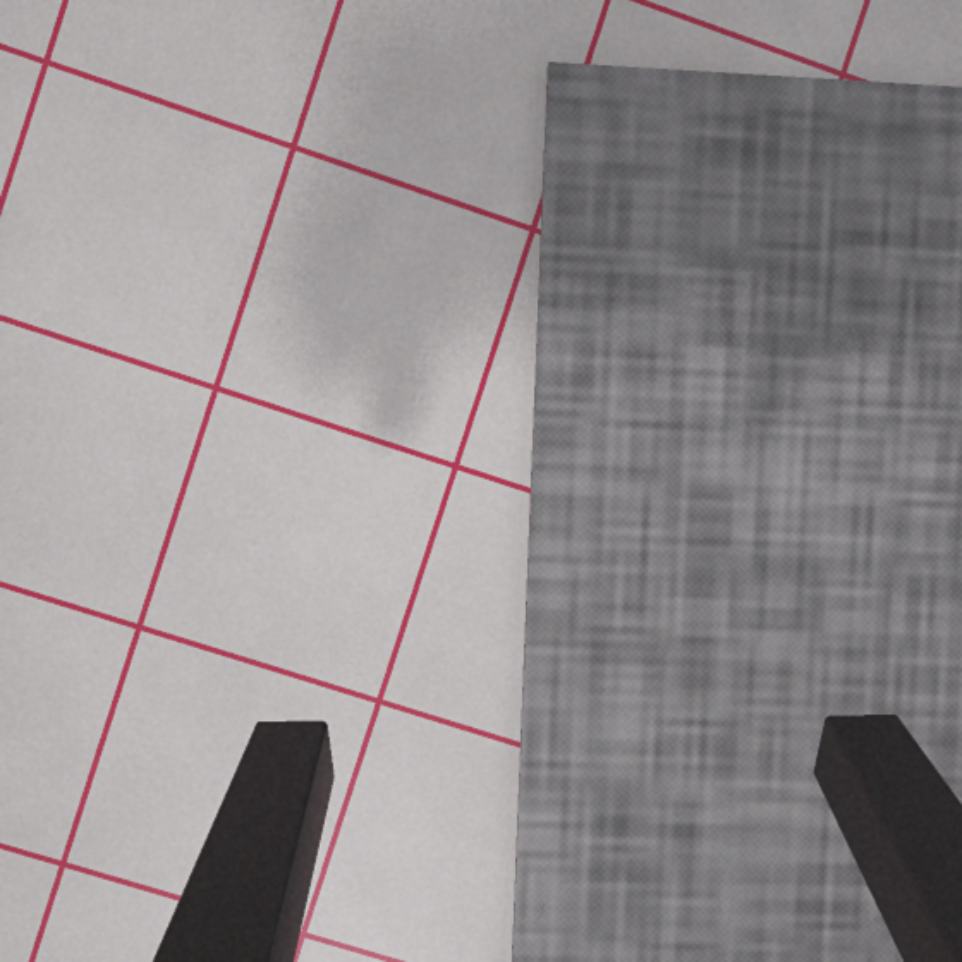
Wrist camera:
The approach depth from the fingertips to pixel (411, 672) is about 5.2 cm.
Distance from the fingertips to pixel (179, 567): 9.4 cm.
The TCP must translate sideways to align with pixel (411, 672), by 2.7 cm left.
Taken left-right from the claw, pixel (928, 52) is located 7.9 cm right.
Viewed through the wrist-mounted camera, pixel (928, 52) is displaced vertically from the gripper's boresight by 8.3 cm up.
